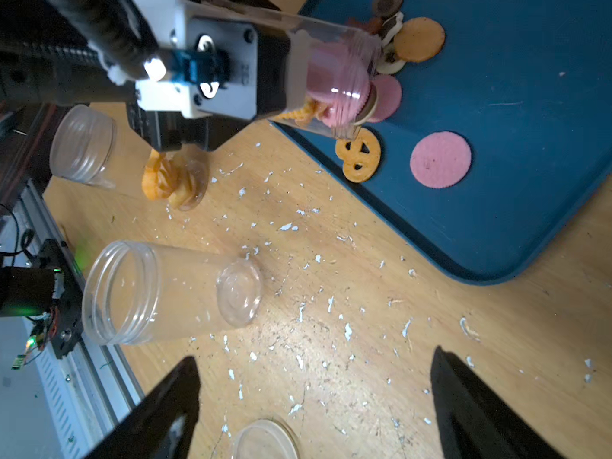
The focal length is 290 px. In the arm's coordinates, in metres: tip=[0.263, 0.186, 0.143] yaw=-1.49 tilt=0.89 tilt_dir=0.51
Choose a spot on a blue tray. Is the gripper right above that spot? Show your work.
Blue tray: pixel (581, 39)
Spot straight below the gripper: (399, 337)
Offset right in the image ≈ 0.140 m
Offset up in the image ≈ 0.182 m
Image right, in the arm's axes = (cos(yaw), sin(yaw)) = (cos(-1.49), sin(-1.49)) = (0.081, -0.997)
Image up, in the arm's axes = (-sin(yaw), cos(yaw)) = (0.997, 0.081)
Move = offset right * image right + offset up * image up = 0.140 * (0.081, -0.997) + 0.182 * (0.997, 0.081) = (0.193, -0.125) m
Target = tip + move = (0.263, 0.186) + (0.193, -0.125) = (0.456, 0.061) m
Distance to move = sqrt(0.193^2 + (-0.125)^2) = 0.230 m
Lined up (within 0.02 m)? 0.230 >= 0.02, so no
